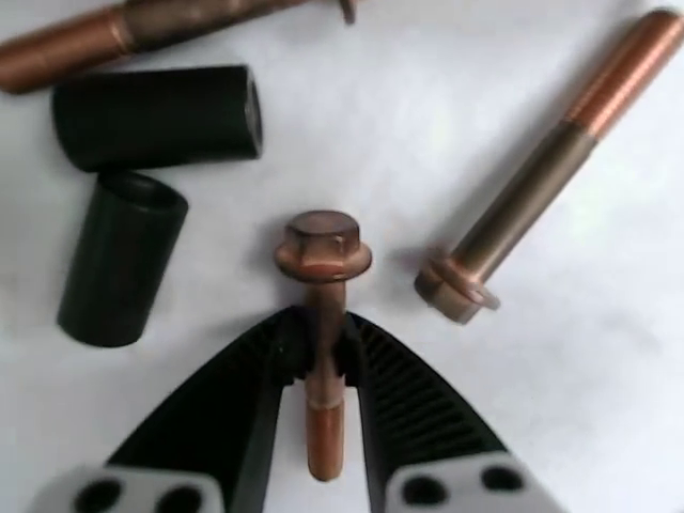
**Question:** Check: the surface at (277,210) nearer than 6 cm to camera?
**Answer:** No

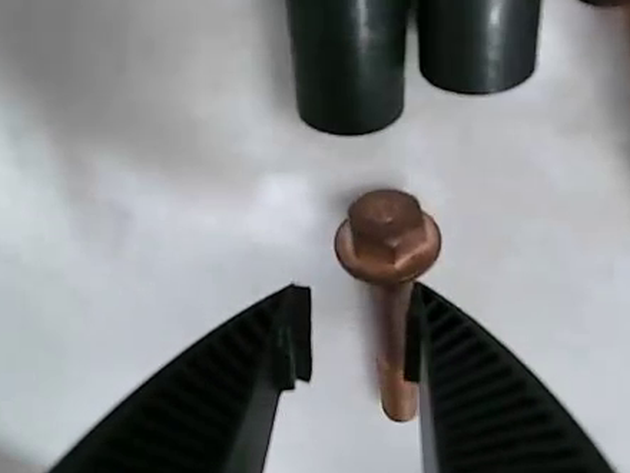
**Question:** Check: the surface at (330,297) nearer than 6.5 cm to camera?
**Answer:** No

